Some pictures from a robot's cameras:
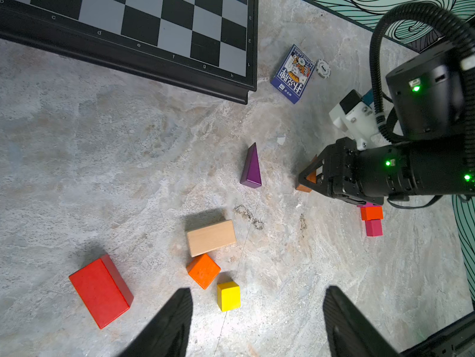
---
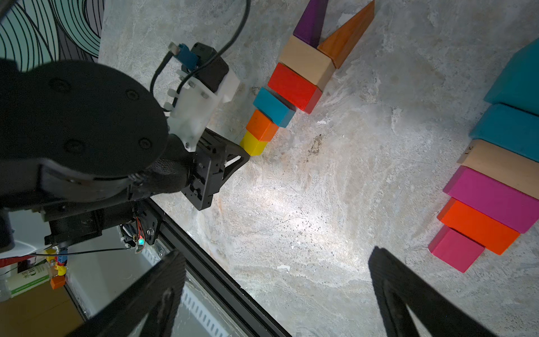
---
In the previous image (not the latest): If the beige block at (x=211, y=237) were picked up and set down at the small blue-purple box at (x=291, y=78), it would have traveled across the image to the right.
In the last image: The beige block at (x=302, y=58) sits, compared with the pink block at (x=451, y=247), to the left in the photo.
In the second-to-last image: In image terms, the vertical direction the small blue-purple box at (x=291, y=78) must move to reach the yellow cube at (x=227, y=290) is down.
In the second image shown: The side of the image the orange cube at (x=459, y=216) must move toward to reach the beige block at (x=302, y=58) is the left.
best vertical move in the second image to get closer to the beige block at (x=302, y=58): up
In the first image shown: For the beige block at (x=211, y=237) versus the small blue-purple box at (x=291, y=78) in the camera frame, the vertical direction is down.
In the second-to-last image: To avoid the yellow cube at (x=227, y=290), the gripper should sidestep right.
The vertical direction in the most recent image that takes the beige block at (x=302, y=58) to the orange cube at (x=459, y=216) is down.
